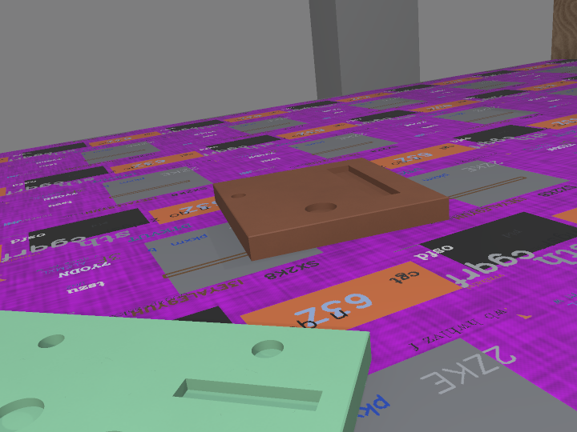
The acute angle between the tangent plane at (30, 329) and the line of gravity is 90 deg.
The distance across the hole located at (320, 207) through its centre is 0.7 inches.
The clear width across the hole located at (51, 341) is 0.4 inches.
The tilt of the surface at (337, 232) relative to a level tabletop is 90 deg.
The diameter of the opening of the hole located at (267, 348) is 0.4 inches.
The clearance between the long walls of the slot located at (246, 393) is 0.3 inches.
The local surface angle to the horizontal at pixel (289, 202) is 0 deg.
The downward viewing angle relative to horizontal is 19 deg.
